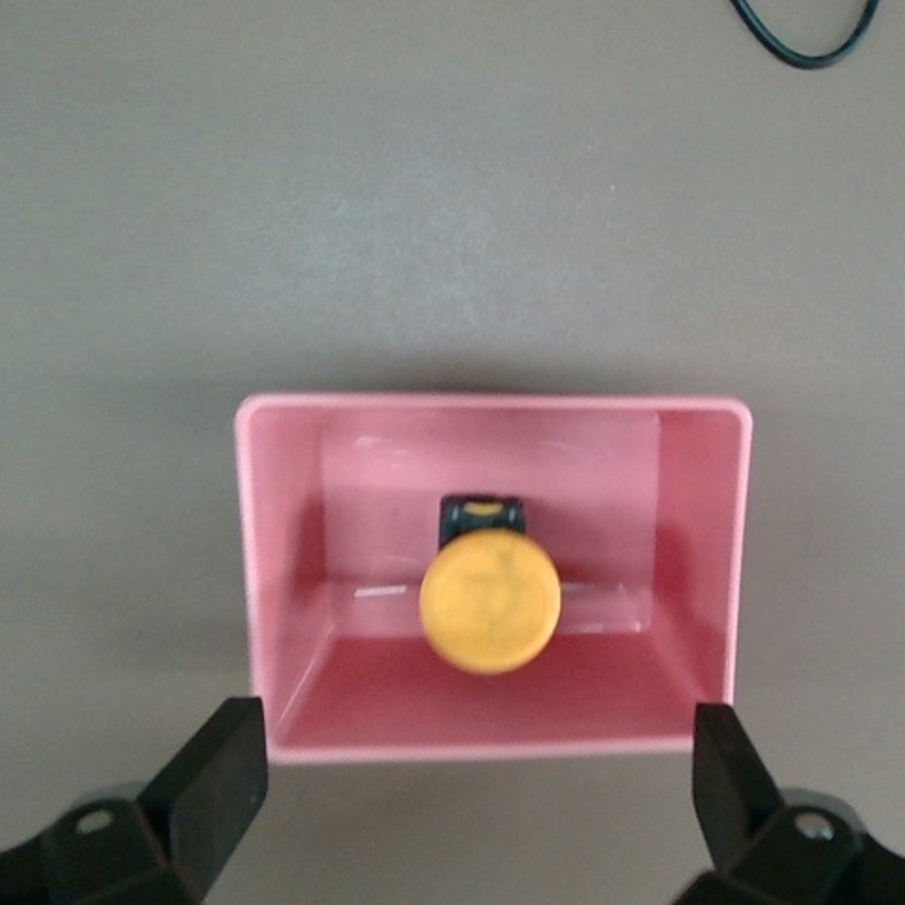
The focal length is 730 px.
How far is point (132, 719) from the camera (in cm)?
28.1
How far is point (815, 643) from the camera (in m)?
0.304
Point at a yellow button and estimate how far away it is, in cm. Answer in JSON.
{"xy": [489, 589], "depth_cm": 20.2}
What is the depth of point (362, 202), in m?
0.258
